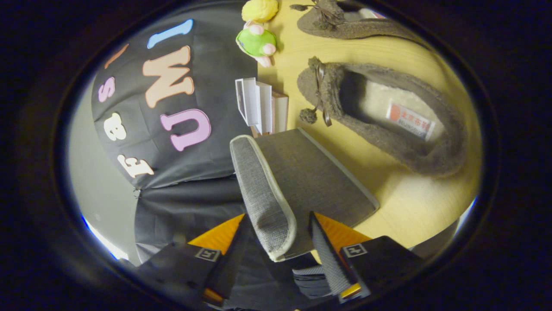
(1) Can you tell how far the spot at pixel (x=324, y=138) is from the camera?
Solution: 0.271 metres
(2) Quick one: depth of the spot at pixel (x=227, y=182)?
Solution: 1.060 metres
(3) Taking depth into account, what's the distance between the spot at pixel (x=337, y=202) and the spot at pixel (x=227, y=182)?
Solution: 1.030 metres
(4) The spot at pixel (x=186, y=130) and the spot at pixel (x=174, y=163): which of them is farther from the lens?
Solution: the spot at pixel (x=174, y=163)
